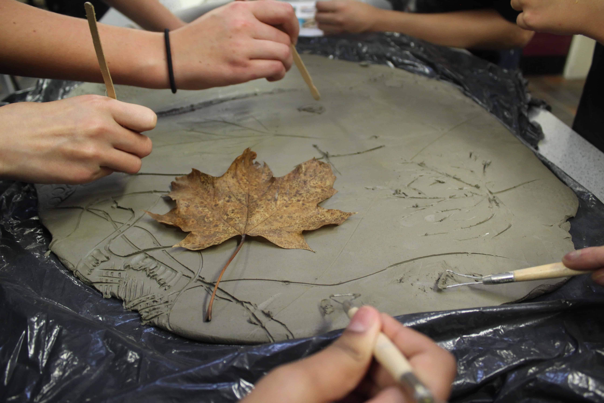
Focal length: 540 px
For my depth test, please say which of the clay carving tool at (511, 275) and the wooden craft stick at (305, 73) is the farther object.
wooden craft stick
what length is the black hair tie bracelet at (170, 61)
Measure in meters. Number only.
0.058
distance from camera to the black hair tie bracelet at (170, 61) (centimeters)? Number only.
48.5
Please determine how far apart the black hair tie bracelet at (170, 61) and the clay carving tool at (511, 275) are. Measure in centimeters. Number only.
33.5
